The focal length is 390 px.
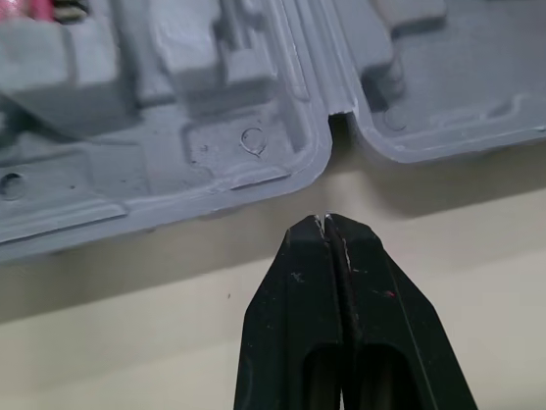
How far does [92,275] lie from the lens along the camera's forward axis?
11.7 centimetres

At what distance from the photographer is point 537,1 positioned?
144 mm

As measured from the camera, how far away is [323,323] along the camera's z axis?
6.1 centimetres

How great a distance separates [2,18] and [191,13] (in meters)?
0.054

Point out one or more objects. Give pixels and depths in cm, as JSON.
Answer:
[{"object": "hinge", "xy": [326, 86], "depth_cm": 11.3}]

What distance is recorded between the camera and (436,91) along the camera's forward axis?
135mm

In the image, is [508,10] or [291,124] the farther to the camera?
[508,10]

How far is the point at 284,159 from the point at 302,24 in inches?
1.66

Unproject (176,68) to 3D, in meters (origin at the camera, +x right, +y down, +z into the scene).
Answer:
(-0.028, -0.040, 0.112)

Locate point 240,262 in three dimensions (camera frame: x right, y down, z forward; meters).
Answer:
(-0.010, 0.018, 0.121)

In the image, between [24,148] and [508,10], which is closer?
[24,148]

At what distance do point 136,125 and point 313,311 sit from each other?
8.9 cm

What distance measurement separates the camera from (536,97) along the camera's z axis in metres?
0.131

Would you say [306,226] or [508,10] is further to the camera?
[508,10]

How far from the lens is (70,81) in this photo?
10.8 centimetres

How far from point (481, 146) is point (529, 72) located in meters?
0.051

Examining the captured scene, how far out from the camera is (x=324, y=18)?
0.117 m

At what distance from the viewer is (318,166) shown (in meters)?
0.106
